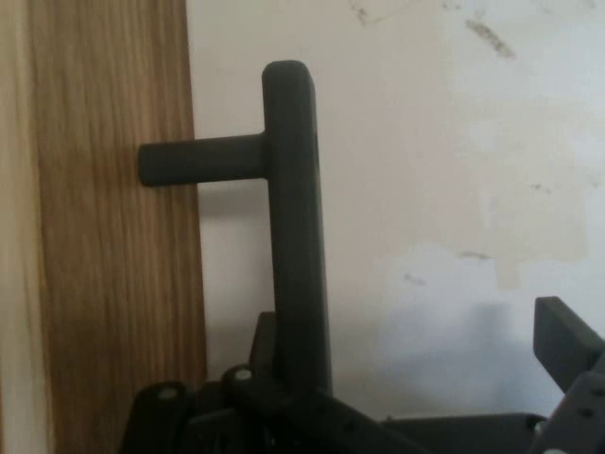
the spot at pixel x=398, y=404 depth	22.9 cm
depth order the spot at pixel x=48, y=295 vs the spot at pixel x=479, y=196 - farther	the spot at pixel x=479, y=196
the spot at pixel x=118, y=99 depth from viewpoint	17.9 cm
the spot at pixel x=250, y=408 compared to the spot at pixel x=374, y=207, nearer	the spot at pixel x=250, y=408
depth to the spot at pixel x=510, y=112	22.2 cm
